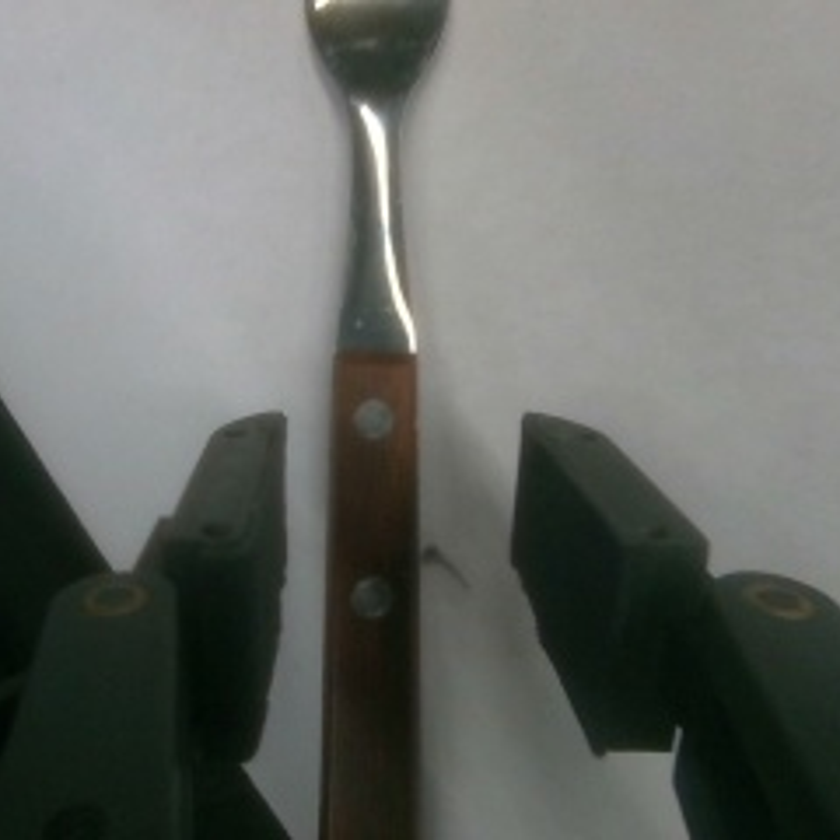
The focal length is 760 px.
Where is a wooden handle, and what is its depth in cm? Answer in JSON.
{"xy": [369, 775], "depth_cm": 9.7}
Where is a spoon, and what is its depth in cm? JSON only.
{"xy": [376, 36], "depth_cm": 12.1}
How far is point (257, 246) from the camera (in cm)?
12.8
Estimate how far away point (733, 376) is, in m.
0.12
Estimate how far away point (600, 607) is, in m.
0.07
